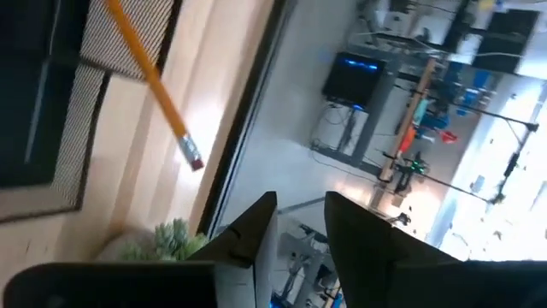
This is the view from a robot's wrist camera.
<question>distance camera the surface at [428, 165]
[A] 213 inches
[B] 391 inches
[C] 116 inches
[D] 717 inches</question>
<answer>[C] 116 inches</answer>
<question>Can you tell how far the surface at [175, 102] is from the camera?
[A] 8 inches
[B] 6 inches
[C] 12 inches
[D] 17 inches</question>
<answer>[C] 12 inches</answer>
<question>Tell me the distance from the viewpoint to the surface at [43, 40].
[A] 7 inches
[B] 5 inches</question>
<answer>[A] 7 inches</answer>
<question>6 inches: is the surface at [80, 246] farther than that from the camera?
[A] Yes
[B] No</question>
<answer>[A] Yes</answer>
<question>Estimate the camera's range to the surface at [304, 15].
[A] 108 inches
[B] 68 inches</question>
<answer>[B] 68 inches</answer>
<question>Order the surface at [41, 228] and the surface at [446, 164] by distance to the camera: which is closest?
[A] the surface at [446, 164]
[B] the surface at [41, 228]</question>
<answer>[B] the surface at [41, 228]</answer>
